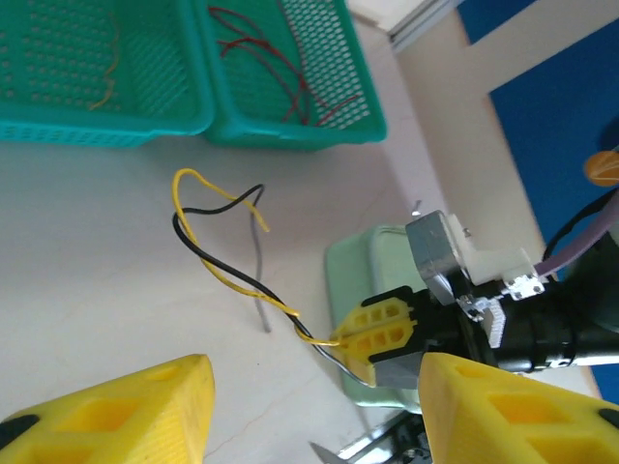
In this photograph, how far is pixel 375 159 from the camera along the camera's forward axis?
26.50 inches

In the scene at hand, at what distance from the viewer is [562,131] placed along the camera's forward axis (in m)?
0.687

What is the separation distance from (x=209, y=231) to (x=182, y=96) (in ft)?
0.476

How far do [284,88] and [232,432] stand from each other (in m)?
0.461

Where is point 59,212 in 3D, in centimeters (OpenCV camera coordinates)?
(-22.5, -1.7, 33.9)

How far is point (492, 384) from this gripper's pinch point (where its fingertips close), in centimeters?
4.0

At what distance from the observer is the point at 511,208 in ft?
2.496

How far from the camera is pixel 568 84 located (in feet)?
2.218

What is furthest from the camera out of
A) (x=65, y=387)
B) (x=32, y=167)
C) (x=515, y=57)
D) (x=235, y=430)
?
(x=515, y=57)

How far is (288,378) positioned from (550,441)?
1.329 feet

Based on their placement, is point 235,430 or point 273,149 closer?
point 235,430

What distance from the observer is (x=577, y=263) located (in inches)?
8.59

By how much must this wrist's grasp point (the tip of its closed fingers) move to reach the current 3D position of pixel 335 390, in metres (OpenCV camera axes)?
(0.030, 0.162, 0.378)

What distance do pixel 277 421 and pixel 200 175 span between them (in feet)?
0.947

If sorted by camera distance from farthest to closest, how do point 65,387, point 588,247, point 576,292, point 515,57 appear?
point 515,57 → point 65,387 → point 576,292 → point 588,247

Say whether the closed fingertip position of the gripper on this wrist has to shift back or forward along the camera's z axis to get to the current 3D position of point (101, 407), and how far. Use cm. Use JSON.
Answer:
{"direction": "back", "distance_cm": 2.2}

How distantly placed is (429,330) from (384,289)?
20.5cm

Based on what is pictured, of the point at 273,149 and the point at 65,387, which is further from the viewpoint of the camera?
the point at 273,149

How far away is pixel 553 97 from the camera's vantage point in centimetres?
69.4

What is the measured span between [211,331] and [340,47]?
43.6cm

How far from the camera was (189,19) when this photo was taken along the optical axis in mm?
361

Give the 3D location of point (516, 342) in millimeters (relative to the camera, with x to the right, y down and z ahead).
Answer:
(133, 71, 242)

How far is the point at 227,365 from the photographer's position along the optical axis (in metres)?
0.395

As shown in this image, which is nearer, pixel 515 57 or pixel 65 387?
pixel 65 387

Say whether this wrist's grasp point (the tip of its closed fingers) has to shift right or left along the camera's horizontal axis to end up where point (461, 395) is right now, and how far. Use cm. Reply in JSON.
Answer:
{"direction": "right", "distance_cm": 2.6}

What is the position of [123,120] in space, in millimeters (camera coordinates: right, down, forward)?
(-144, -86, 291)

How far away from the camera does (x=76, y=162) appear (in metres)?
0.360
